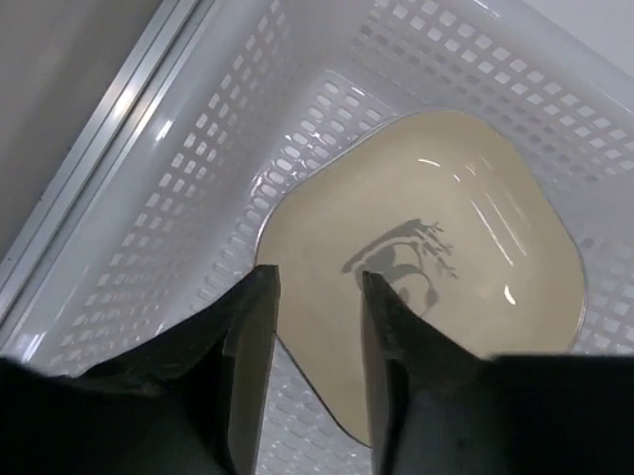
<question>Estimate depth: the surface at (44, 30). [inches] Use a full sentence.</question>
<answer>The distance from the camera to the surface at (44, 30) is 10.0 inches.</answer>
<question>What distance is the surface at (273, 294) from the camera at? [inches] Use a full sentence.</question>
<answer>In this image, the depth of the surface at (273, 294) is roughly 5.7 inches.</answer>
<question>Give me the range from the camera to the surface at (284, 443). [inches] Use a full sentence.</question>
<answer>The surface at (284, 443) lies at roughly 12.7 inches from the camera.</answer>
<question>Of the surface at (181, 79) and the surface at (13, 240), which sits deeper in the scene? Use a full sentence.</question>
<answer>Comparing the surface at (181, 79) with the surface at (13, 240), the object at greater depth is the surface at (13, 240).</answer>
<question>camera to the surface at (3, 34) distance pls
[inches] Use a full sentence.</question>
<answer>The distance between the lens and the surface at (3, 34) is 9.0 inches.</answer>
